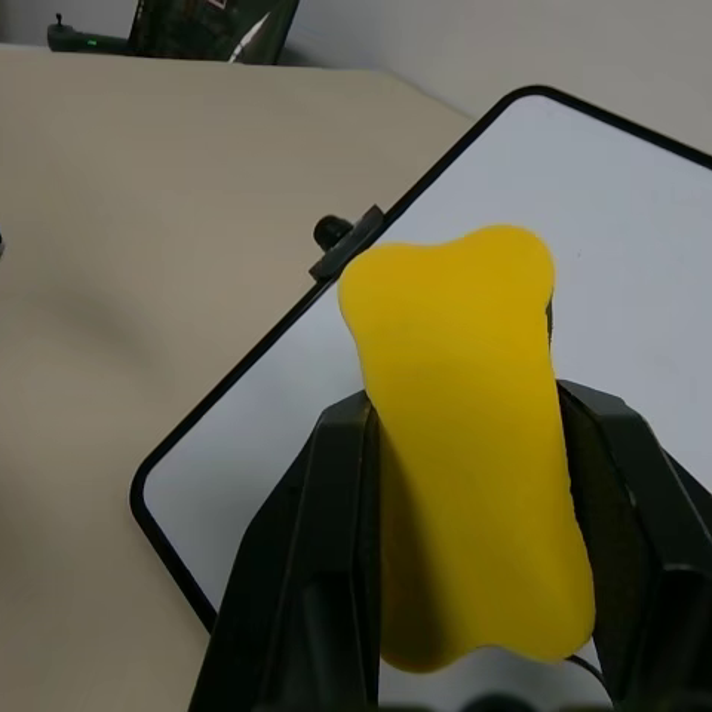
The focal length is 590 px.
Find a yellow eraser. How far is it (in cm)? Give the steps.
Location: (484, 556)
Edge pixels: (442, 245), (490, 644)
Apparent span = √((490 − 442)² + (644 − 245)²) = 402 px
Real span ≈ 6.2 cm
Depth = focal length × real span / apparent span = 590 × 6.2 / 402 = 9.1 cm
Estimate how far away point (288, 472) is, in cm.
7.5
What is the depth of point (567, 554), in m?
0.083
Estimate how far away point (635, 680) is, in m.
0.069
